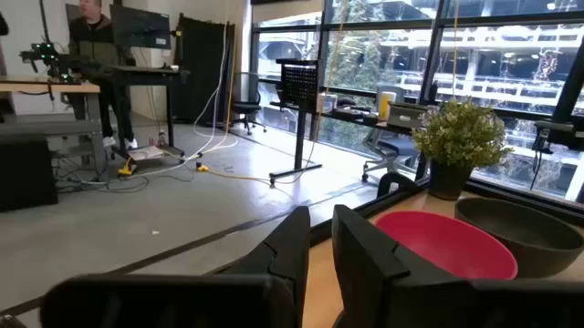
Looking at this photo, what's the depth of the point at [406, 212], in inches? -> 16.1 in
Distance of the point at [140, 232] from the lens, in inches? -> 77.6 in
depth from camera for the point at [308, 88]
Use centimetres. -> 254.2 cm
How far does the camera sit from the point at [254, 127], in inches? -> 205.1 in
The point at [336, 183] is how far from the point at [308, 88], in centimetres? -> 109.3 cm
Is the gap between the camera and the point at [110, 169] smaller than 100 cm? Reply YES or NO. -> NO
